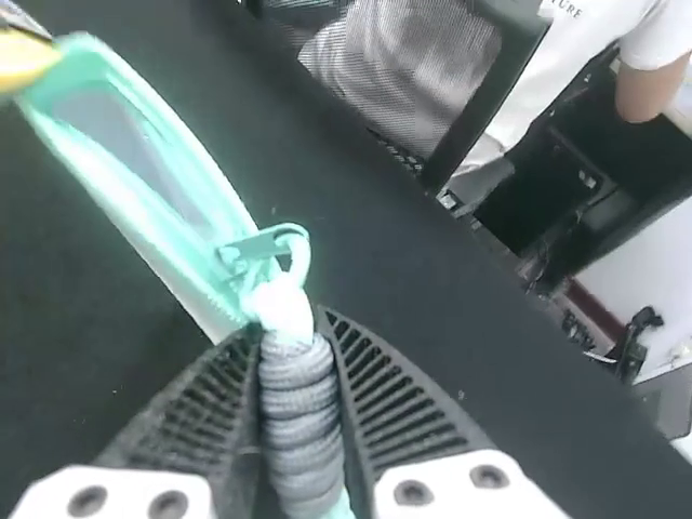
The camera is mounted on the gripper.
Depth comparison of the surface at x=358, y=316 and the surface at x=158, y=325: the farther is the surface at x=358, y=316.
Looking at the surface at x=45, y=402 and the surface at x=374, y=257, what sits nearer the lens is the surface at x=45, y=402.
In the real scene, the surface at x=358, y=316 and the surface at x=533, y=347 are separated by 7.0 inches, point to point.
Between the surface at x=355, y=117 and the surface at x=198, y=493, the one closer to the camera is the surface at x=198, y=493.
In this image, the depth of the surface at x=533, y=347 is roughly 17.8 inches.
